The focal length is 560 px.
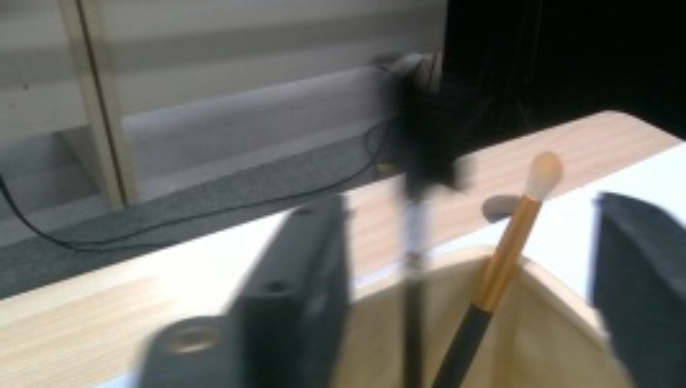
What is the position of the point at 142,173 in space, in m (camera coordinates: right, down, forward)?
(-0.513, -0.053, 1.527)

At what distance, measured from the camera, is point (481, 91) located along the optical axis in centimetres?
138.5

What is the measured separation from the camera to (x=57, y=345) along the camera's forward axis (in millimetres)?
290

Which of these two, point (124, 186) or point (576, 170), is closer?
point (576, 170)

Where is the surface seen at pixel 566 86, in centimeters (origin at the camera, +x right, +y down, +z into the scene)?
(55.1, -26.7, 131.1)

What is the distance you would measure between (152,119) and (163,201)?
0.781 ft

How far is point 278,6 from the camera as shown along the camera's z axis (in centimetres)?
140.2

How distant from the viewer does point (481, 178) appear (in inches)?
17.13

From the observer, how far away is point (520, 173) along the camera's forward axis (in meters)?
0.443

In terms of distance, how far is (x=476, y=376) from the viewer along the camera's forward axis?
181 mm

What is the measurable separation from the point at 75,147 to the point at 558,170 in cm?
155.0

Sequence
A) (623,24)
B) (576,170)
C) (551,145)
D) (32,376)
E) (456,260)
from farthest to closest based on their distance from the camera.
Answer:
(623,24) → (551,145) → (576,170) → (32,376) → (456,260)

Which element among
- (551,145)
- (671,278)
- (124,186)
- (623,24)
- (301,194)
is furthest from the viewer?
(301,194)

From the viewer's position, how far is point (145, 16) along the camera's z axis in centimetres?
125.1

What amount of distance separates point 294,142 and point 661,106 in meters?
1.050

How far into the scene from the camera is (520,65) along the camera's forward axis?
136.6 cm

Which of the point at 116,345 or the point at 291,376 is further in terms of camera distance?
the point at 116,345

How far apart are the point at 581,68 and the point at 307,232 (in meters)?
1.333

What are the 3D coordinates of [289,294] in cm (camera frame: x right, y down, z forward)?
(-0.7, 1.3, 7.3)

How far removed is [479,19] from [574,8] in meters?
0.219

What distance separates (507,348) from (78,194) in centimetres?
148.3

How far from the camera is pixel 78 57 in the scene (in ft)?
3.981

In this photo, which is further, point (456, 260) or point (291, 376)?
point (456, 260)
